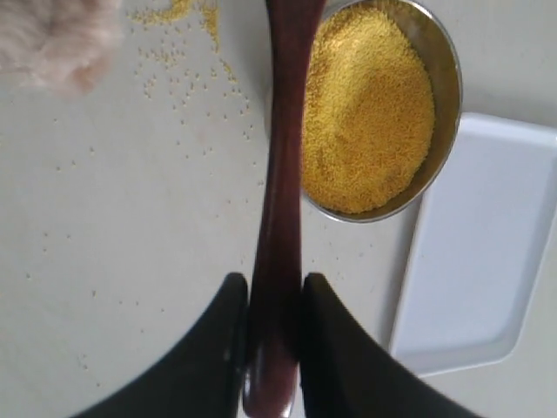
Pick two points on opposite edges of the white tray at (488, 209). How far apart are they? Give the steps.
Real size ≈ 26.5 cm
Opposite edges: (447, 370), (510, 120)
Size in the image = sqrt((510 - 447)^2 + (370 - 120)^2) = 258 px
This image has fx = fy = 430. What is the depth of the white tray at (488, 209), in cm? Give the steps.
Depth = focal length * real size / size in the image = 430 * 26.5 / 258 = 44.2 cm
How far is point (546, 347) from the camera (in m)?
0.555
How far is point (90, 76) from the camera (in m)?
0.129
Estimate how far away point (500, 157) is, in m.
0.428
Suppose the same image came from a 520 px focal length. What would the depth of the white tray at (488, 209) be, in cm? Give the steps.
Depth = focal length * real size / size in the image = 520 * 26.5 / 258 = 53.4 cm
